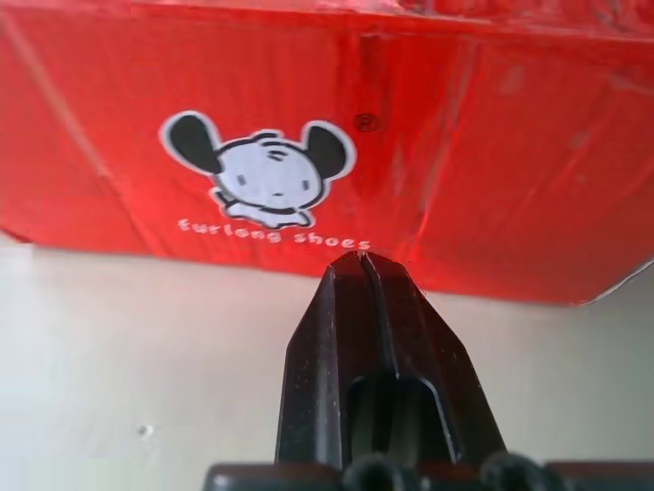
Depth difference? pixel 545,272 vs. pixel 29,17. Around 1.8 inches
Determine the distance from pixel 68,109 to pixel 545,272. Around 5.2 inches
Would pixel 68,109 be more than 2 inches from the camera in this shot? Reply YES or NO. YES
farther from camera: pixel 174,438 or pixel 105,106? Pixel 174,438
